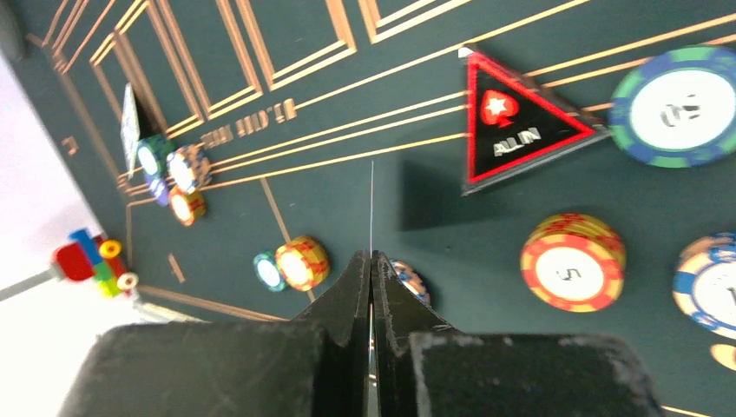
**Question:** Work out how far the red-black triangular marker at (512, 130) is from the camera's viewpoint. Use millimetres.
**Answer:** Looks like 162 mm.

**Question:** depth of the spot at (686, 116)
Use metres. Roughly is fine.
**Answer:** It's 0.12 m away.

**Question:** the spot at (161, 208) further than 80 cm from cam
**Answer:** no

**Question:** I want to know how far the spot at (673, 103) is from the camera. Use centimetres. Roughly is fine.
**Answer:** The spot at (673, 103) sits about 12 cm away.

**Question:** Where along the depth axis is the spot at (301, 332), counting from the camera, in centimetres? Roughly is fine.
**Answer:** 3 cm.

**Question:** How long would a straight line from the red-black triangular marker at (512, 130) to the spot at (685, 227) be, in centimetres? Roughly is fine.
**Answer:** Around 8 cm.

